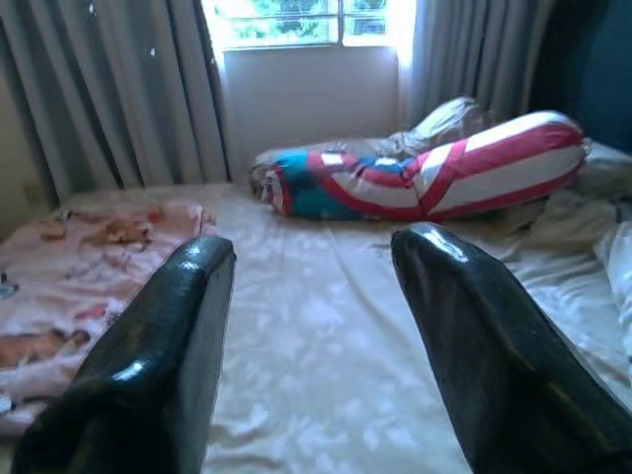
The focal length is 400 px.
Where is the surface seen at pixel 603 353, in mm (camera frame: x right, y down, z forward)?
(477, 196, 633)

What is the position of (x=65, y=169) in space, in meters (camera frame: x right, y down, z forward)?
(-0.879, -0.228, 1.396)

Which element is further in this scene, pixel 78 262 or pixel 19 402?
pixel 78 262

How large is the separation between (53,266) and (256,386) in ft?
2.02

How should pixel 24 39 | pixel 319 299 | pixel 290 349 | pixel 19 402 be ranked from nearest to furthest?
pixel 19 402, pixel 290 349, pixel 319 299, pixel 24 39

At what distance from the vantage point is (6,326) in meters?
0.71

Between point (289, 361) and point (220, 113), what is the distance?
106.3cm

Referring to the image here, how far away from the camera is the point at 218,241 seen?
9.2 cm

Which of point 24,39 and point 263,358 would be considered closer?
point 263,358

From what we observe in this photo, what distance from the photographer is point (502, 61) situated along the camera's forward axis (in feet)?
4.72

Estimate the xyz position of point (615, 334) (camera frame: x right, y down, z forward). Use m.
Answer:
(0.525, 0.175, 0.670)

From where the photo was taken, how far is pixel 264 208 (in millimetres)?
1232

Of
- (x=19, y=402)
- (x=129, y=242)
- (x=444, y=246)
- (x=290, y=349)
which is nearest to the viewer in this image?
(x=444, y=246)

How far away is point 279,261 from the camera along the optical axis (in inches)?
36.97

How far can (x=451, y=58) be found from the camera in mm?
1452

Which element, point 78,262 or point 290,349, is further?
point 78,262

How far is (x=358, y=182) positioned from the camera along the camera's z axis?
1097mm

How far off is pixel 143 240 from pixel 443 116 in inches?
40.09

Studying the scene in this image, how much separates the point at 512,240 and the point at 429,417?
0.62 m

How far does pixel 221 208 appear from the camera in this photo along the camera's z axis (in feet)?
4.07

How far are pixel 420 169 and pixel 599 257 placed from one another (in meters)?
0.47

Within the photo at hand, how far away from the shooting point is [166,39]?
4.141 ft

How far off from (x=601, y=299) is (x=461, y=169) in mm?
432
